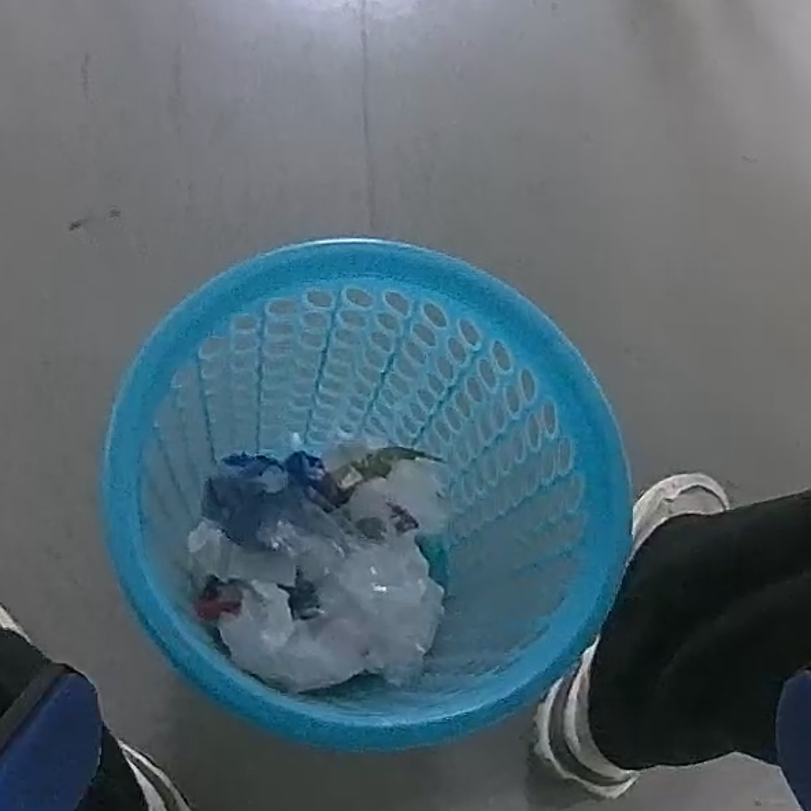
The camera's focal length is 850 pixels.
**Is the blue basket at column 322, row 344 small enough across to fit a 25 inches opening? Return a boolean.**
True

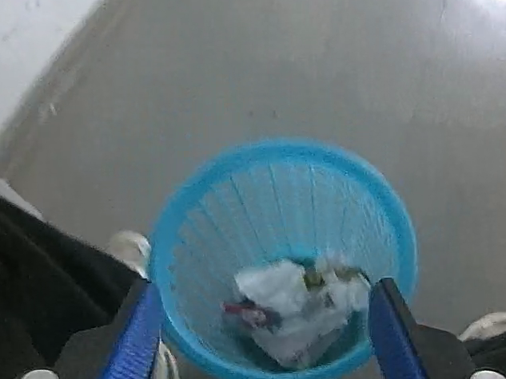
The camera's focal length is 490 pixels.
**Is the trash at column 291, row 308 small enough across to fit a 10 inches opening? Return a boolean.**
True

